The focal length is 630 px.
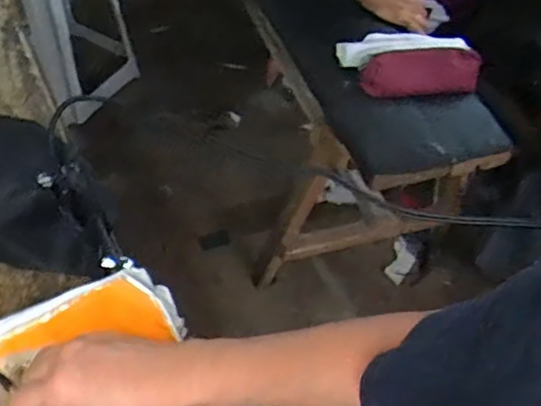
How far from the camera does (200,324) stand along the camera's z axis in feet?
4.860

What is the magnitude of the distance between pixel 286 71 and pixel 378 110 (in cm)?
52.0

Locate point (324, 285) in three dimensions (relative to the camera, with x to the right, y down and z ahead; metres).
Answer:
(0.128, 0.195, 1.490)

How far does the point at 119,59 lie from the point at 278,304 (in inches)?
41.77

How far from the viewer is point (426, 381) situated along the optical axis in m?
0.332

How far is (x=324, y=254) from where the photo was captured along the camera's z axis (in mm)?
1412

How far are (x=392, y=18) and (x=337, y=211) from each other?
0.486m

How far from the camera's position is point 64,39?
169.9 cm

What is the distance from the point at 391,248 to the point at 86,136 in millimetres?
860

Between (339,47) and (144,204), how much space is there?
58.2 cm

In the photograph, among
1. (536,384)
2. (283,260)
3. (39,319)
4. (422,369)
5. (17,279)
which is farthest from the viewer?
(283,260)

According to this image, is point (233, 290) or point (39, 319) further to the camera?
point (233, 290)

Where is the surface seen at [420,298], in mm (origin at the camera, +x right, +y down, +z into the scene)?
(370, 237, 1550)

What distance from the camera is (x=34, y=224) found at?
55.9 cm

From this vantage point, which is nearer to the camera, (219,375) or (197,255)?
(219,375)

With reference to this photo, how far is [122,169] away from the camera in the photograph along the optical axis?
1.738m

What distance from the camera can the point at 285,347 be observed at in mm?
429

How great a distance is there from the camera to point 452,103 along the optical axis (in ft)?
3.722

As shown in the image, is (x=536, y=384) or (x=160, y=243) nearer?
(x=536, y=384)

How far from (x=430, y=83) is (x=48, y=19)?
1.028m

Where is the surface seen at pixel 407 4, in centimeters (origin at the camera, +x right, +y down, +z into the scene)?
(27.7, -40.0, 127.4)

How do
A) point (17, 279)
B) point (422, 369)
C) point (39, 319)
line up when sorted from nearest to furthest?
point (422, 369), point (39, 319), point (17, 279)

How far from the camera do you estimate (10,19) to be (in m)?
0.843
